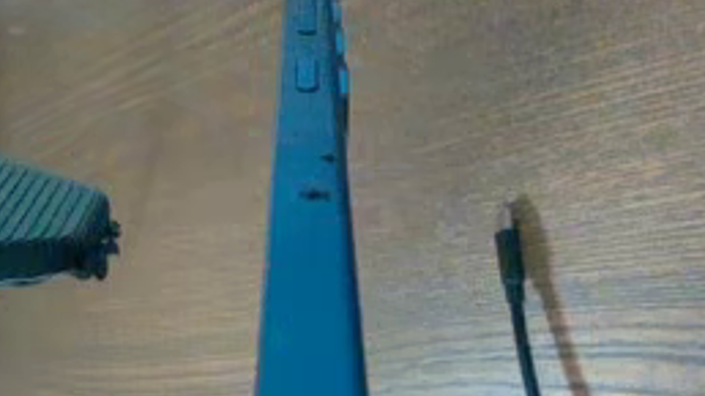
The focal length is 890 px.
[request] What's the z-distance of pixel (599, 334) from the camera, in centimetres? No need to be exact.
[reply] 29
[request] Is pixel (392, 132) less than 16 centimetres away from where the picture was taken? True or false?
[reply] False
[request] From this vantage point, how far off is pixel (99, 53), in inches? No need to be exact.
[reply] 21
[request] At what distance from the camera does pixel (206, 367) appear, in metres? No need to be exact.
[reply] 0.47
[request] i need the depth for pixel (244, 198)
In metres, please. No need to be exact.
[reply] 0.43
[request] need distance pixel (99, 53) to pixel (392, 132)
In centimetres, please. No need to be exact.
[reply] 25
